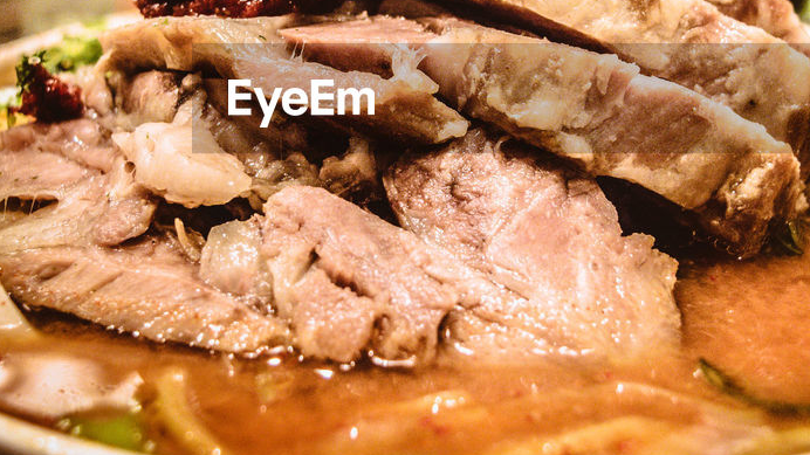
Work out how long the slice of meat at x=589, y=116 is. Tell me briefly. Around 0.089 m, longest side.
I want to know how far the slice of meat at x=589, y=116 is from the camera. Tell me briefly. Approximately 0.200 m.
